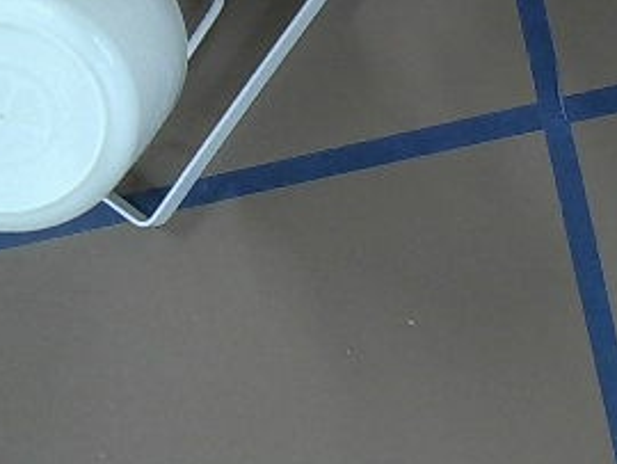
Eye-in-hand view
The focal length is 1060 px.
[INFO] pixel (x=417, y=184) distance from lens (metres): 0.39
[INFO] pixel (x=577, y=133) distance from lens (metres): 0.37
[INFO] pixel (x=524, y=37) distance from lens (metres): 0.38
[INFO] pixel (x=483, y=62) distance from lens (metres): 0.38
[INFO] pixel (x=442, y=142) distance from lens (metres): 0.38
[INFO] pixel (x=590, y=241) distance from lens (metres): 0.37
